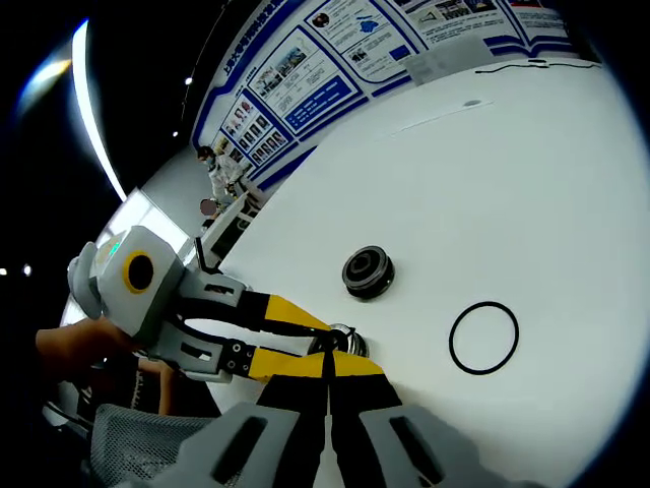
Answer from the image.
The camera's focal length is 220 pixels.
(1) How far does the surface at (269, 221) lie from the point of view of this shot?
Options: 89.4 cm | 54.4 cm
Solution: 54.4 cm
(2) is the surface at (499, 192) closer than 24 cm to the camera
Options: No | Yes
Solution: Yes
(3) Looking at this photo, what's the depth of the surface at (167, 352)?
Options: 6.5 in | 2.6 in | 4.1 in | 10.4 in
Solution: 4.1 in
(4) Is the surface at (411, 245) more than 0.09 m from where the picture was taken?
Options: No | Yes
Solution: Yes
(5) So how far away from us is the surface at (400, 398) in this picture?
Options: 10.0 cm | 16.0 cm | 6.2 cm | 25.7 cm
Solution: 10.0 cm
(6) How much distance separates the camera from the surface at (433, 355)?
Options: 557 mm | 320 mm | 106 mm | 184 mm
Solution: 106 mm
